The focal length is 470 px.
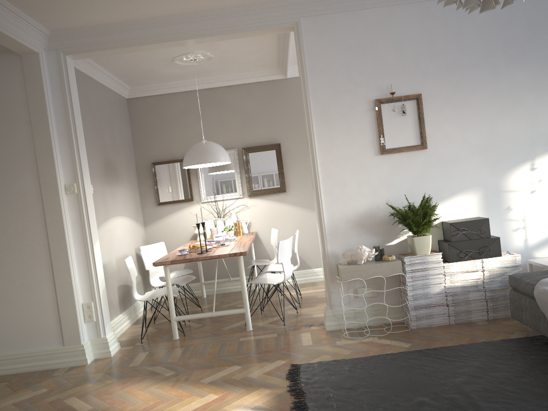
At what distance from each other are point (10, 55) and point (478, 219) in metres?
4.06

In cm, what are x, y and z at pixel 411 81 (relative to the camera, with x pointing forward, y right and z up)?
(401, 116, 111)

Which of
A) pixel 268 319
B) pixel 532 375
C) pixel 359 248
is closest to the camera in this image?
pixel 532 375

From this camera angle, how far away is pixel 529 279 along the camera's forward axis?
10.9 ft

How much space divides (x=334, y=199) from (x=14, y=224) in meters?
2.70

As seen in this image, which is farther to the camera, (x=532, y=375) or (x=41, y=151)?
(x=41, y=151)

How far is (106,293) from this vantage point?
4.26 meters

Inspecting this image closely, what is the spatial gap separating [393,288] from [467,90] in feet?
5.88

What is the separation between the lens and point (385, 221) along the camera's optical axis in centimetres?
407

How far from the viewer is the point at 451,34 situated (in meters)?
3.99

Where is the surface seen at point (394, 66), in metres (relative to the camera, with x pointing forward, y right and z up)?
(4.00, 1.02, 1.24)

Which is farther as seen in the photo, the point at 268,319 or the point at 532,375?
the point at 268,319

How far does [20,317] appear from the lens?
13.1 ft

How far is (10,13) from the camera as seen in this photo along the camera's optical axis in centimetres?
339

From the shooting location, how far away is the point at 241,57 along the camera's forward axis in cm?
535

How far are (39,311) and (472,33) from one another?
433 cm

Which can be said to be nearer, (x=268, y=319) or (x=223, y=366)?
(x=223, y=366)

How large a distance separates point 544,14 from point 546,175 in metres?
1.35

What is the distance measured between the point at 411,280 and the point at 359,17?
2.23 meters

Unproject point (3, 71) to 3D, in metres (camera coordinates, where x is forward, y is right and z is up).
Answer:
(3.91, -2.23, 1.17)

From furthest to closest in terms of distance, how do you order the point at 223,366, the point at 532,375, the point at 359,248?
the point at 359,248
the point at 223,366
the point at 532,375

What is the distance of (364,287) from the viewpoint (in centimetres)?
408

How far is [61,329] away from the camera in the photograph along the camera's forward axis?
401cm
